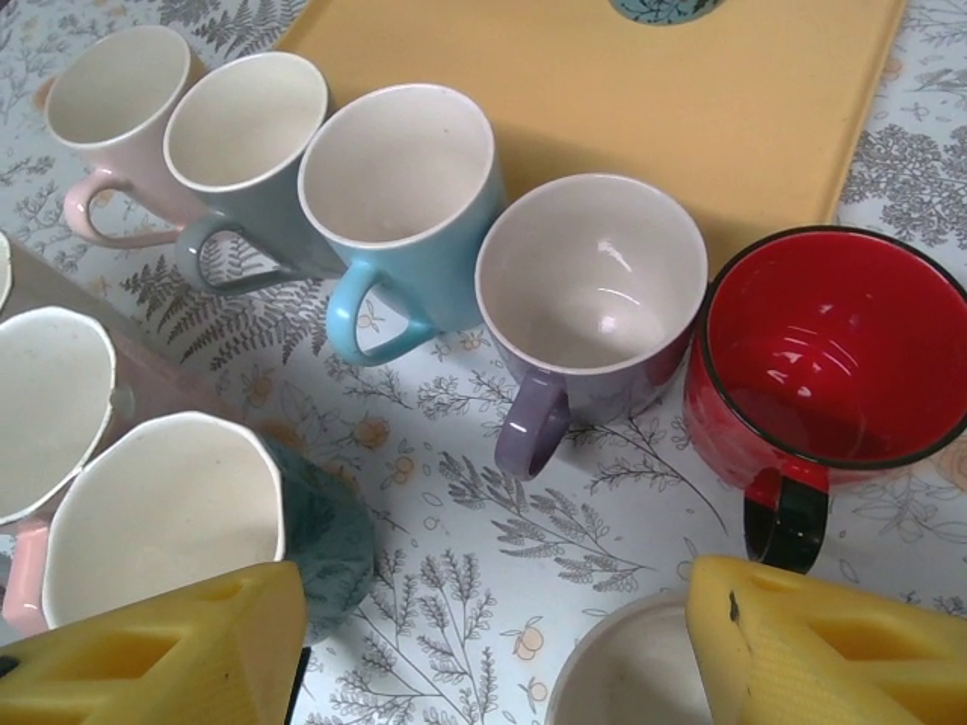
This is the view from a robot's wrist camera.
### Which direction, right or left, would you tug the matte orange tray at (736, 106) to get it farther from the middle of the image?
Right

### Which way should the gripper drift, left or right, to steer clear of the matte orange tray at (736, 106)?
Left

